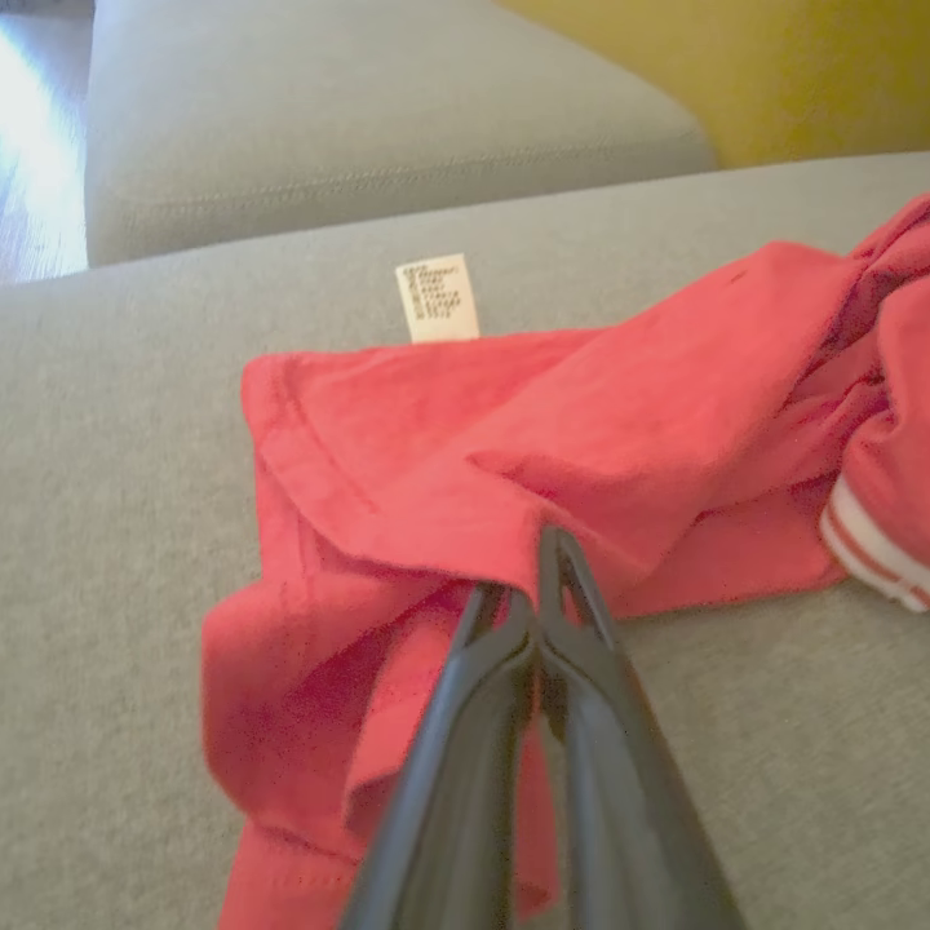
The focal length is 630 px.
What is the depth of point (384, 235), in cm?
31.9
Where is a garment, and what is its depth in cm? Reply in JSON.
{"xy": [687, 426], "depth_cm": 15.4}
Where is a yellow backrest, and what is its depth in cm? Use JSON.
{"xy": [779, 63], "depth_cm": 56.9}
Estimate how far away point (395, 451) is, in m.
0.189
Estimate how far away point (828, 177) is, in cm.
39.5
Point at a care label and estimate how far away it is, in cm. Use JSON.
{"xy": [439, 299], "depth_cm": 22.9}
